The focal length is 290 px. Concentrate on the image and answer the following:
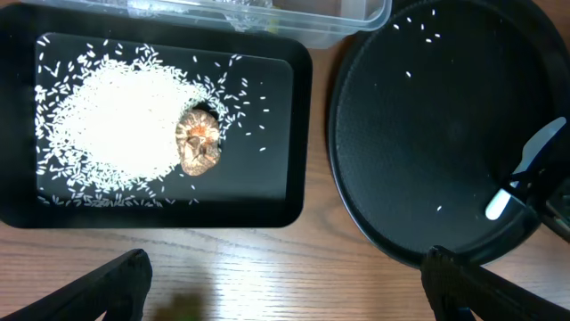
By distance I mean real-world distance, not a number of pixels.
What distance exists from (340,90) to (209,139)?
15.6 centimetres

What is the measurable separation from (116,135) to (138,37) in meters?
0.098

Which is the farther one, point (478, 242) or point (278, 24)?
point (478, 242)

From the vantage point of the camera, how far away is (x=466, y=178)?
382 mm

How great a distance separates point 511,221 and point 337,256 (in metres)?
0.259

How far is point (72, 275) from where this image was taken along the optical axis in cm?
29.1

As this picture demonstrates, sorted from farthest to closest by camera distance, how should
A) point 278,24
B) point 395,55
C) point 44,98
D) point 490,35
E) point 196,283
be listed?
point 490,35 → point 395,55 → point 196,283 → point 44,98 → point 278,24

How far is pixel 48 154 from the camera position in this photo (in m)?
0.276

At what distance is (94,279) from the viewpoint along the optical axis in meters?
0.070

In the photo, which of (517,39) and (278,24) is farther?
(517,39)

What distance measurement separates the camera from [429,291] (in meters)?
0.092

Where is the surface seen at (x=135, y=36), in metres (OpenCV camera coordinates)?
(-0.146, -0.120, 0.276)

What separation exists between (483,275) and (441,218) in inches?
13.71

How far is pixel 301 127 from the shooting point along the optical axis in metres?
0.316

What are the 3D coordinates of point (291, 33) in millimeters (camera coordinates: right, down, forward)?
(4, -117, 266)

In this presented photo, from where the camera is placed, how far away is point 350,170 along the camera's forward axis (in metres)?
0.345

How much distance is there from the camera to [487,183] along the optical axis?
1.278ft
